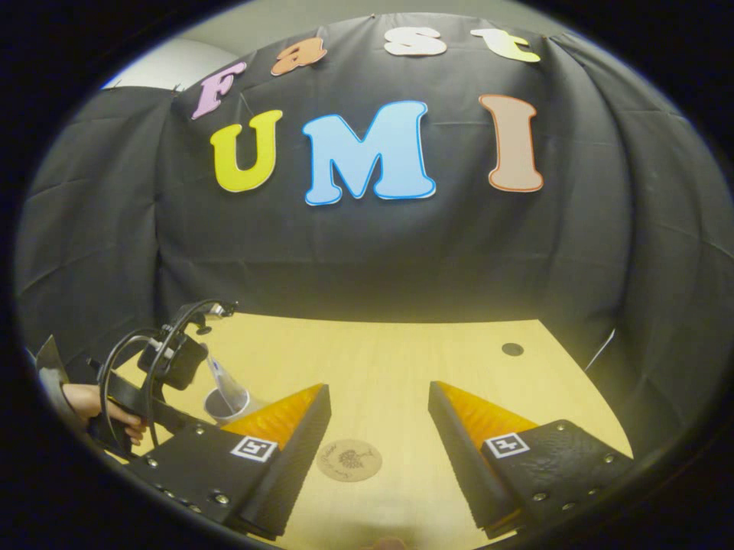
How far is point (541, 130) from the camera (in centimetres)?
38.6

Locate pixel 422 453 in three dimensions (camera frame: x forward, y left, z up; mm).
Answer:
(244, -71, -274)

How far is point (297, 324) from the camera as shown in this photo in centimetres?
64.2

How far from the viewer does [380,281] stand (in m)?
0.650

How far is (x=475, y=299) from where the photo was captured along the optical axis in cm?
59.1

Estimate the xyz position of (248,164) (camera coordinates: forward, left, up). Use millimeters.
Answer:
(657, 386, 406)

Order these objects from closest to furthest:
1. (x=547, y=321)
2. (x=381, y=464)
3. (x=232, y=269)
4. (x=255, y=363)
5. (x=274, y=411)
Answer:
1. (x=274, y=411)
2. (x=381, y=464)
3. (x=255, y=363)
4. (x=547, y=321)
5. (x=232, y=269)

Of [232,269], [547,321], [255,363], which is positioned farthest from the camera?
[232,269]

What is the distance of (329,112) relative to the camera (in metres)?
0.547

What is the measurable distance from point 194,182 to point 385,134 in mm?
718

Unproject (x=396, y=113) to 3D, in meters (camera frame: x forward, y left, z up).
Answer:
(0.490, -0.066, 0.462)

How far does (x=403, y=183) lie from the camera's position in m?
0.547

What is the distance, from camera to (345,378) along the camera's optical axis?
1.388ft

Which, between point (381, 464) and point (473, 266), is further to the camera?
point (473, 266)

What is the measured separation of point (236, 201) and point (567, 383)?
102.8cm

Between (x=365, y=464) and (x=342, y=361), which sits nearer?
(x=365, y=464)

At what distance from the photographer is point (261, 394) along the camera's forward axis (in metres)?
0.365

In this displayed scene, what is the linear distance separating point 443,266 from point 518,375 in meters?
0.340

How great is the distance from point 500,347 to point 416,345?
7.69 inches

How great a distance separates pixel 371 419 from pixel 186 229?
0.939 metres

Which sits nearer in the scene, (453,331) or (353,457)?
(353,457)

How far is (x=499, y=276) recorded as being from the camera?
55.4 centimetres

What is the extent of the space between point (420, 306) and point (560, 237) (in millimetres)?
428
